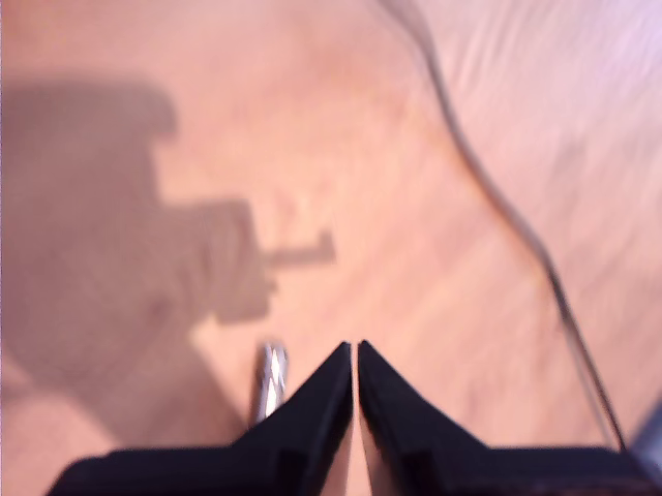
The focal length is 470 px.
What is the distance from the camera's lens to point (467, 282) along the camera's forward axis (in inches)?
12.54

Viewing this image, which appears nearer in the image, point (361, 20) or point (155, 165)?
point (155, 165)

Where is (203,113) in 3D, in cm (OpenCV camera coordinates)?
(-8.3, -8.6, 27.7)

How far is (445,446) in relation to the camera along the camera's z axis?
0.078 m

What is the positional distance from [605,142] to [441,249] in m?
0.161

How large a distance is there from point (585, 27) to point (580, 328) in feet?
0.744

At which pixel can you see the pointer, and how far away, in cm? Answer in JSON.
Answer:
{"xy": [271, 380], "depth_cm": 27.8}

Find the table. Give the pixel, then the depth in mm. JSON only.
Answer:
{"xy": [414, 134], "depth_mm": 314}

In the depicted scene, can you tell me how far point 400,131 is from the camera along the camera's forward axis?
0.311m

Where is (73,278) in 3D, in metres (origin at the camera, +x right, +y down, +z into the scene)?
(-0.146, 0.011, 0.255)

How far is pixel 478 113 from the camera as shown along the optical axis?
32.7cm

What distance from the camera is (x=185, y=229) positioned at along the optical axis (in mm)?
272

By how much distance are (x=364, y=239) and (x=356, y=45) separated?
126 millimetres

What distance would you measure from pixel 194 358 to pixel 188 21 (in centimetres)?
19.8

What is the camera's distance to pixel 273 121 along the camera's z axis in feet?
0.947

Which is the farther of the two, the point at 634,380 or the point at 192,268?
the point at 634,380

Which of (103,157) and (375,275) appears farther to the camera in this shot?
(375,275)

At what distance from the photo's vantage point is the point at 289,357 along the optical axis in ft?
0.928

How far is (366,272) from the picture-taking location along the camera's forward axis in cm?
30.0
